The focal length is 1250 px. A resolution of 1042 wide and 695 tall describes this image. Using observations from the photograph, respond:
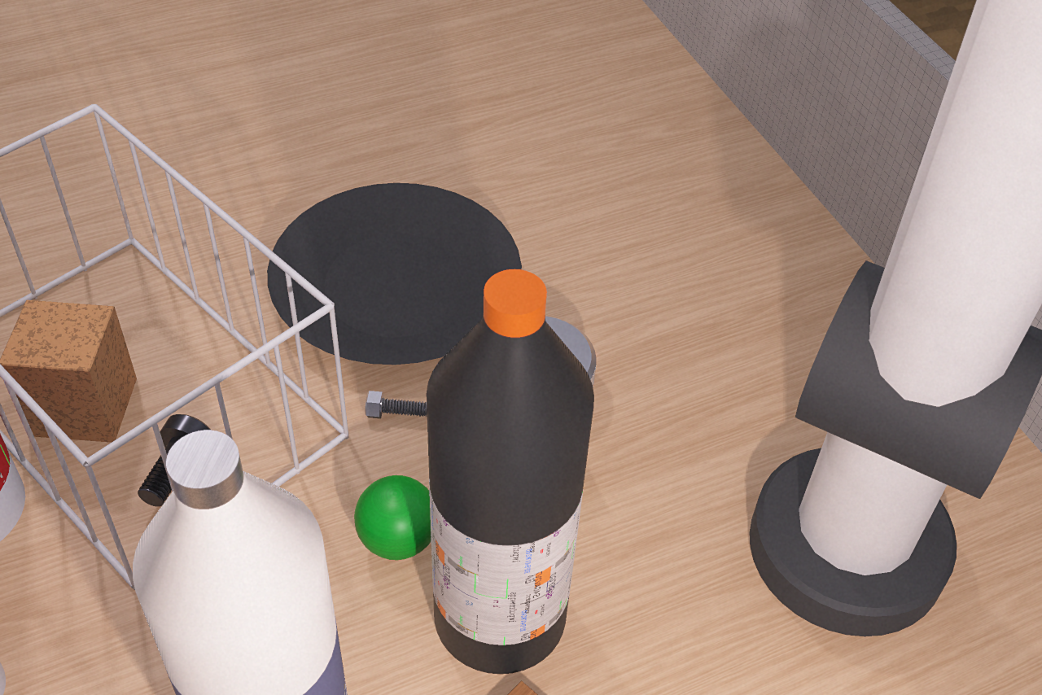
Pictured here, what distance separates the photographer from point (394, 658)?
0.804 m

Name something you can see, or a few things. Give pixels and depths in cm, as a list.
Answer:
- ball [394, 517]: 81.2 cm
- bottle [236, 581]: 54.5 cm

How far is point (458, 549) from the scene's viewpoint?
0.701 metres

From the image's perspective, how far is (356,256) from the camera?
1.034 m

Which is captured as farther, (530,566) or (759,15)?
(759,15)

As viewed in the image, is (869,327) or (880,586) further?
(880,586)

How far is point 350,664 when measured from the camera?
80.0 centimetres

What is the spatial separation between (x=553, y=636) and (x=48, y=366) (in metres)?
0.386

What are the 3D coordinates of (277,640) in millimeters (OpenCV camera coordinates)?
(-111, 134, 570)

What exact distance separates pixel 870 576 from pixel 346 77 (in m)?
0.685

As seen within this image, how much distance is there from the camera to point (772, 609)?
32.97 inches

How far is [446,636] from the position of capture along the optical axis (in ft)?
2.613

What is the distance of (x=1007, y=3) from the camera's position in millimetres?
476

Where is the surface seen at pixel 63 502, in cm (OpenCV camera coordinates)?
(-31.7, 10.8, 86.6)

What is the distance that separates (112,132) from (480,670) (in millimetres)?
626

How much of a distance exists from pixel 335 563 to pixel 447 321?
0.752 feet

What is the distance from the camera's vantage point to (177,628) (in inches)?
21.84

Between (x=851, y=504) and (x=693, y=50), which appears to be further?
(x=693, y=50)
